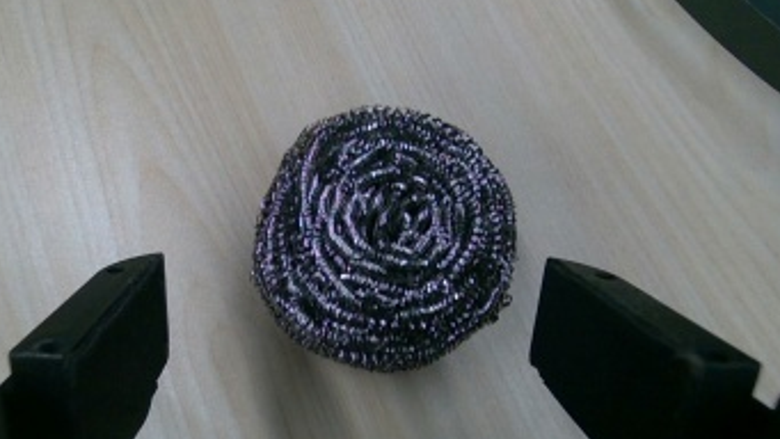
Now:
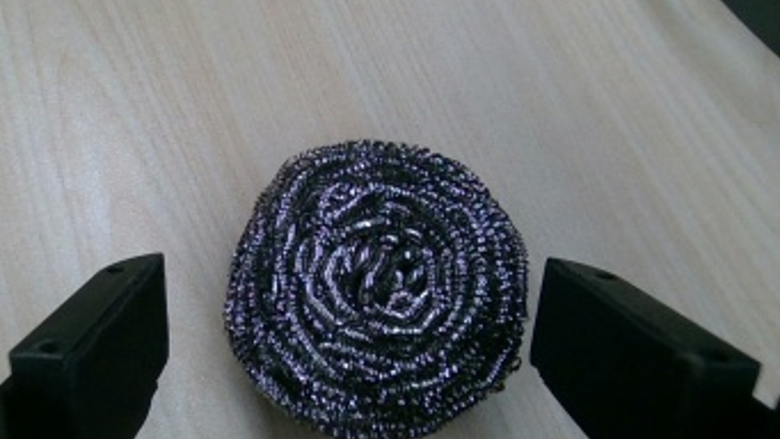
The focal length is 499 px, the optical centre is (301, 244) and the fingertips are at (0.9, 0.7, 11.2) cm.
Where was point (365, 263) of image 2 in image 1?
[379, 206]
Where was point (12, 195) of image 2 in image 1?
[49, 167]
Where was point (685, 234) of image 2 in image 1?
[650, 199]
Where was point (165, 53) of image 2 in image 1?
[189, 42]
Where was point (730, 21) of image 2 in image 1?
[683, 17]
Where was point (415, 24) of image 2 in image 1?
[411, 17]
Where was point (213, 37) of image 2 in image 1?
[232, 28]
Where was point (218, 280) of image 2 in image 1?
[239, 240]
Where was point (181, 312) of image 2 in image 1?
[207, 271]
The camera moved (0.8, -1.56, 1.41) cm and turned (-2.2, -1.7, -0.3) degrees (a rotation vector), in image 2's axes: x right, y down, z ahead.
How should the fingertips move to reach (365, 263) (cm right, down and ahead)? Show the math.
In image 1: (379, 206)
Lens distortion: small
Corrected for the turn = (379, 206) rotated by (2.2, 1.7, 0.3) degrees = (395, 187)
Disparity in y = 187 - 263 = -76 px
Pixels from centre = 187 - 244 = -57 px
Depth = (focal length · move down - pixels from centre · move ahead) / disparity = (499 · (-1.56) - (-57) · 1.41) / (-76) = (-778.44 - (-80.37)) / (-76) = -698.07 / (-76) = 9.2 cm
Right of the camera = (x - centre x) · depth / focal length = (365 - 301) · 9.2 / 499 = 1.2 cm
Down from the camera = (y - centre y) · depth / focal length = (263 - 244) · 9.2 / 499 = 0.4 cm
From the fingertips = (right, down, depth) - fingertips = (1.2, 0.4, 9.2) - (0.9, 0.7, 11.2) = (0.3, -0.3, -2.0) cm
Would closing now pinch that exact spot? yes
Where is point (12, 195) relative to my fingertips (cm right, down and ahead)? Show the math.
In image 1: (49, 167)
Lens distortion: small
Corrected for the turn = (49, 167) rotated by (2.2, 1.7, 0.3) degrees = (66, 147)
Disparity in x = 66 - 12 = 54 px
Pixels from centre = 66 - 301 = -235 px
Depth = (focal length · move right - pixels from centre · move ahead) / disparity = (499 · 0.8 - (-235) · 1.41) / 54 = (399.2 - (-331.35)) / 54 = 730.55 / 54 = 13.5 cm
Right of the camera = (x - centre x) · depth / focal length = (12 - 301) · 13.5 / 499 = -7.8 cm
Down from the camera = (y - centre y) · depth / focal length = (195 - 244) · 13.5 / 499 = -1.3 cm
From the fingertips = (right, down, depth) - fingertips = (-7.8, -1.3, 13.5) - (0.9, 0.7, 11.2) = (-8.7, -2.0, 2.3) cm
Would closing now pinch that exact spot? no
